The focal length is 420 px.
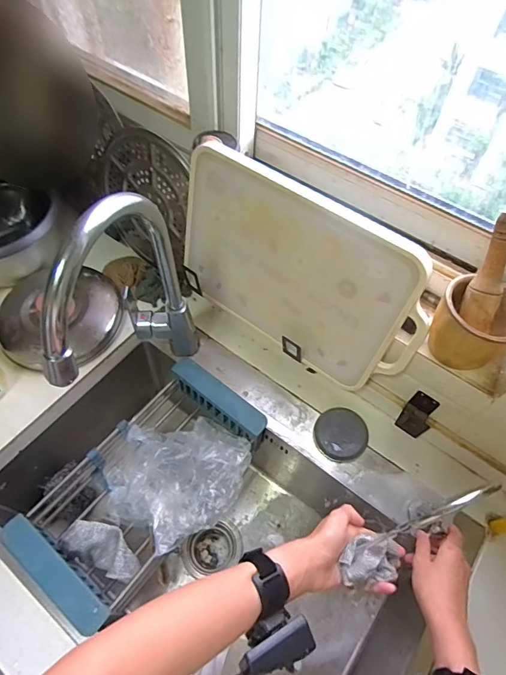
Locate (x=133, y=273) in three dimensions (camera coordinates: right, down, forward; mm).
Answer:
(-233, -125, 829)

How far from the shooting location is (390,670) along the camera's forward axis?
586 mm

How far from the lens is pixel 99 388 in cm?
74.9

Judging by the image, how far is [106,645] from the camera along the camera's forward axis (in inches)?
11.72

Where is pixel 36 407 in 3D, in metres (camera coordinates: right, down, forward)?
(-0.357, 0.115, 0.698)

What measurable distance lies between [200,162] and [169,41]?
209 millimetres

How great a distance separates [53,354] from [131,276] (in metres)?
0.438

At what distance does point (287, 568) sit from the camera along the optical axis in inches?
16.97

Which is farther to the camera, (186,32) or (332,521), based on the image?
(186,32)

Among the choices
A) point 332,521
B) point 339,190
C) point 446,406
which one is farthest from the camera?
point 339,190

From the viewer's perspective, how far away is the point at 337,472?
66.5 cm

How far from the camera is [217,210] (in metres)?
0.641

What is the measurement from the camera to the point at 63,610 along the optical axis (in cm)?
55.3

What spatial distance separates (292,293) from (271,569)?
1.224ft

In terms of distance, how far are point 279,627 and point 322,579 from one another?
0.078 m

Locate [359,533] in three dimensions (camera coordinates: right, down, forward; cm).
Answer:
(13.1, 24.2, 52.3)

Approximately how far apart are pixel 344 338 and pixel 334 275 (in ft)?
0.347

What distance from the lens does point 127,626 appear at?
315 mm

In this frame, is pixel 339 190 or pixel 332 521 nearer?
pixel 332 521

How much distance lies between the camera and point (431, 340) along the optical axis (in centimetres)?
57.7

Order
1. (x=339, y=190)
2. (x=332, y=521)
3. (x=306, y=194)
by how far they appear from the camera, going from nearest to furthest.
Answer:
(x=332, y=521) < (x=306, y=194) < (x=339, y=190)

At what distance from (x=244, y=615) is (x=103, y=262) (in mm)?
687
